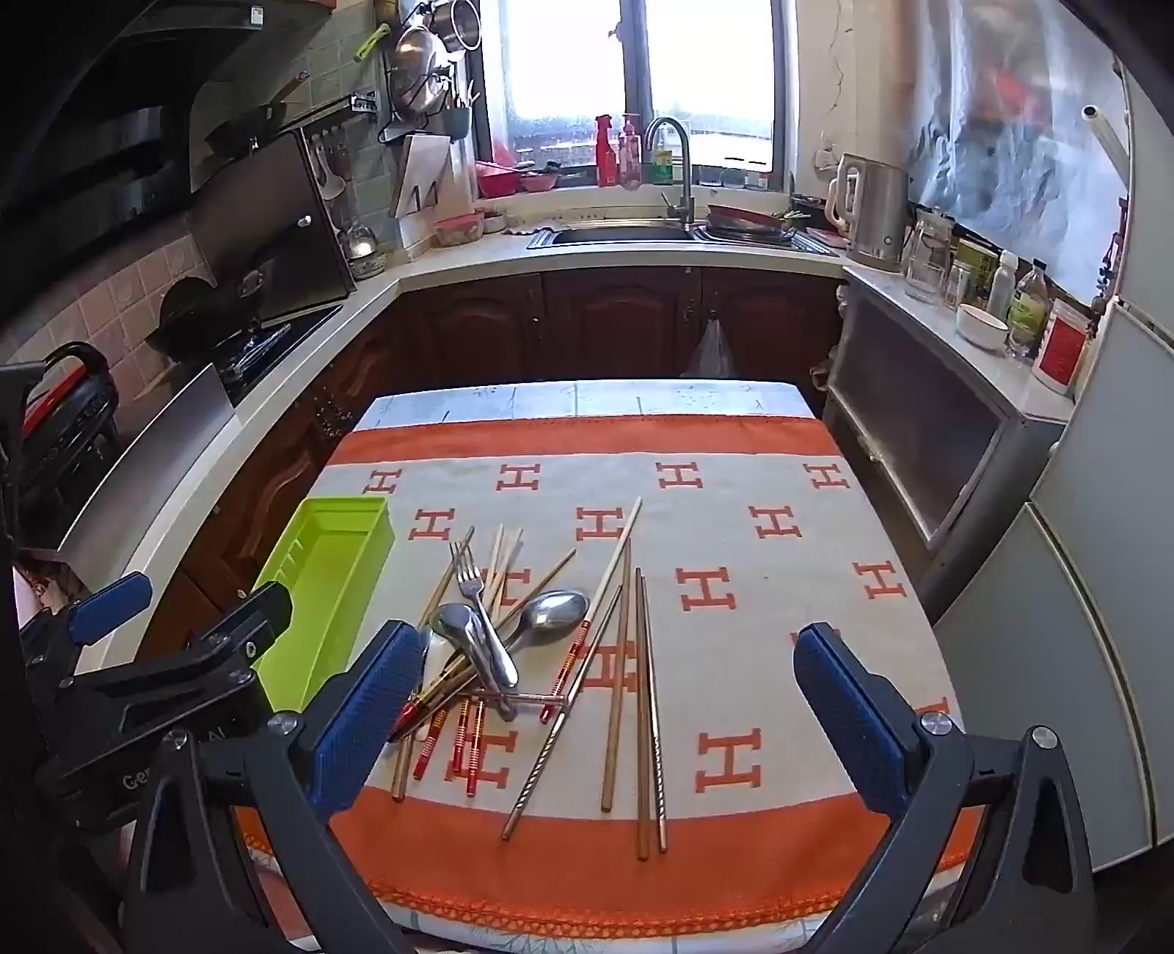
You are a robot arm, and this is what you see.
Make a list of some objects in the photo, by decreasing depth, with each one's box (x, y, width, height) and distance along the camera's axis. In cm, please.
- electric kettle: [827, 153, 82, 119]; 78.8 cm
- glass jar: [905, 214, 47, 90]; 69.1 cm
- glass jar: [945, 261, 29, 49]; 64.8 cm
- orange white tablecloth: [313, 407, 645, 547]; 42.3 cm
- green plastic tray: [255, 496, 139, 215]; 41.1 cm
- silver spoon: [507, 590, 81, 58]; 35.0 cm
- silver spoon: [430, 603, 87, 118]; 33.3 cm
- wooden chopstick: [390, 549, 186, 193]; 31.3 cm
- silver fork: [450, 544, 69, 146]; 30.9 cm
- wooden chopstick: [391, 525, 84, 277]; 26.1 cm

